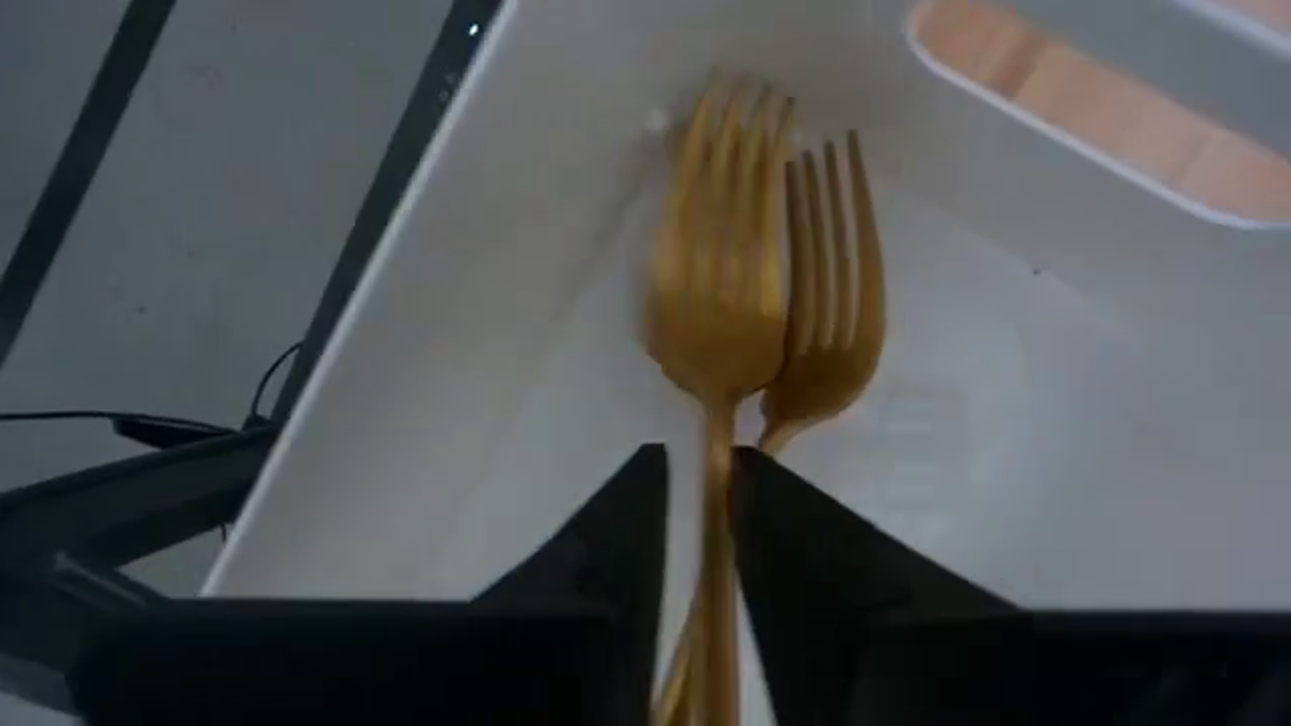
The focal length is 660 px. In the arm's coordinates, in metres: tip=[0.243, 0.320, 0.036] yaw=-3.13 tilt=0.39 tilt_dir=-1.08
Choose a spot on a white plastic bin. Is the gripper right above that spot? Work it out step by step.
White plastic bin: pixel (1060, 444)
Going straight down, the gripper lands at: (729, 447)
Error right in the picture ≈ 0.073 m
Error up in the picture ≈ 0.002 m
Picture right, in the arm's axes = (cos(yaw), sin(yaw)) = (cos(-3.13), sin(-3.13)) = (-1.000, -0.012)
Picture up, in the arm's axes = (-sin(yaw), cos(yaw)) = (0.012, -1.000)
Move = error right × picture right + error up × picture up = 0.073 × (-1.000, -0.012) + 0.002 × (0.012, -1.000) = (-0.073, -0.003) m
Goal = tip + move = (0.243, 0.320) + (-0.073, -0.003) = (0.170, 0.317) m
Length of the move = √((-0.073)² + (-0.003)²) = 0.073 m
Lined up (within 0.02 m)? 0.073 ≥ 0.02, so no
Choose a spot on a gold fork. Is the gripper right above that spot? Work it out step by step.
Gold fork: pixel (715, 309)
Going straight down, the gripper lands at: (729, 447)
Error right in the picture ≈ 0.000 m
Error up in the picture ≈ 0.030 m
Picture right, in the arm's axes = (cos(yaw), sin(yaw)) = (cos(-3.13), sin(-3.13)) = (-1.000, -0.012)
Picture up, in the arm's axes = (-sin(yaw), cos(yaw)) = (0.012, -1.000)
Move = error right × picture right + error up × picture up = 0.000 × (-1.000, -0.012) + 0.030 × (0.012, -1.000) = (0.000, -0.030) m
Goal = tip + move = (0.243, 0.320) + (0.000, -0.030) = (0.243, 0.290) m
Length of the move = √(0.000² + (-0.030)²) = 0.030 m
Lined up (within 0.02 m)? 0.030 ≥ 0.02, so no
